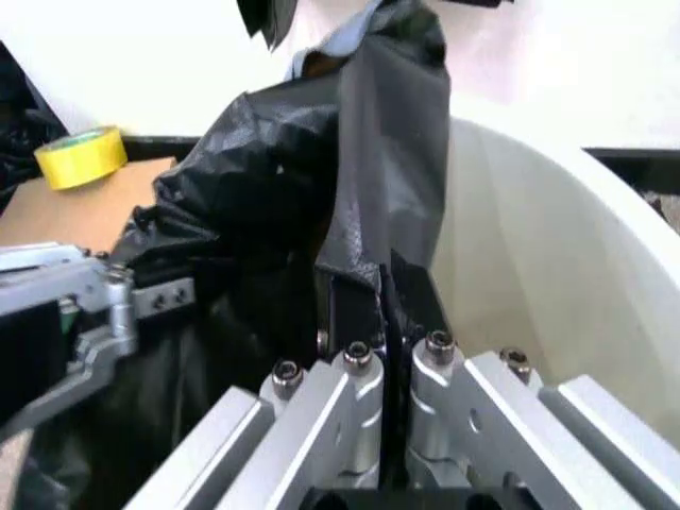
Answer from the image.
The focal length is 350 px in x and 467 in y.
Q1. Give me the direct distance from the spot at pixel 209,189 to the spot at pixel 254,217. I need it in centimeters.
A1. 2.4 cm

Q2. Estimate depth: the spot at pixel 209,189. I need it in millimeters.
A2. 170 mm

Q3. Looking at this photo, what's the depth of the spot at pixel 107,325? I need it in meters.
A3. 0.144 m

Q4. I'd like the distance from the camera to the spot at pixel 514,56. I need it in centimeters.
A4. 38.6 cm

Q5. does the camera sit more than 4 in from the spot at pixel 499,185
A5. yes

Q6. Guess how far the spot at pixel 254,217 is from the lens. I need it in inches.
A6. 6.9 in

